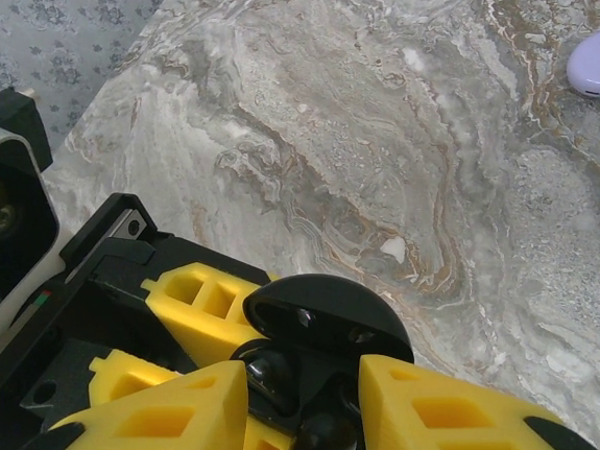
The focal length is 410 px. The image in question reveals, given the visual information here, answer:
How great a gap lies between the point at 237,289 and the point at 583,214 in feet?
0.832

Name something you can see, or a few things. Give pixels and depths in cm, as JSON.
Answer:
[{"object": "black earbud", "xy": [319, 439], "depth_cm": 9.4}]

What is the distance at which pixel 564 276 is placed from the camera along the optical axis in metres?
0.264

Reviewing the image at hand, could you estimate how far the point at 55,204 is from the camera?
56.0 cm

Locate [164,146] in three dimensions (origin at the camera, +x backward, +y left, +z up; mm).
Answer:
(-493, 165, 95)

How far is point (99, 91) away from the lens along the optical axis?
608 mm

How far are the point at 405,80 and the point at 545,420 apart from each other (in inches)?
13.76

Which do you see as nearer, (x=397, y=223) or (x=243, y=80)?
(x=397, y=223)

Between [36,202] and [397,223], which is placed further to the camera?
[397,223]

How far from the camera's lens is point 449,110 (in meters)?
0.339

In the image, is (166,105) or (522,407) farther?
(166,105)

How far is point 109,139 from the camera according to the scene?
0.553 meters

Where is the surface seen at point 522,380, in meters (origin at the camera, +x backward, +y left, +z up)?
(-0.256, -0.140, -0.098)

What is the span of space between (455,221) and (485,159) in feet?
0.179

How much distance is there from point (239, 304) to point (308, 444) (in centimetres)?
4.6

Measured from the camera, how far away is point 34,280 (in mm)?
130

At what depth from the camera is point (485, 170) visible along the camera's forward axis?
1.013ft

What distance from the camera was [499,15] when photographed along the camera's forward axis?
346 mm
